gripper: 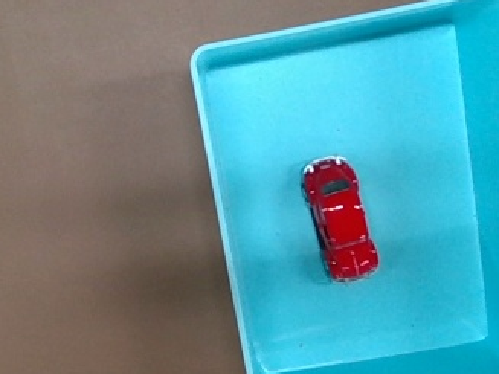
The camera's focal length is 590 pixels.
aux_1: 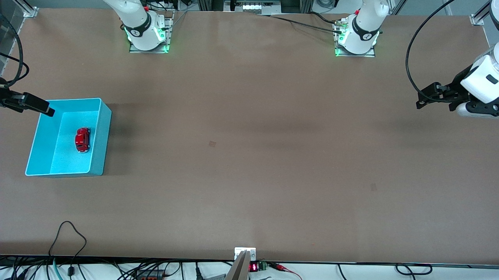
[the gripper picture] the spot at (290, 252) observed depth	56.1 cm
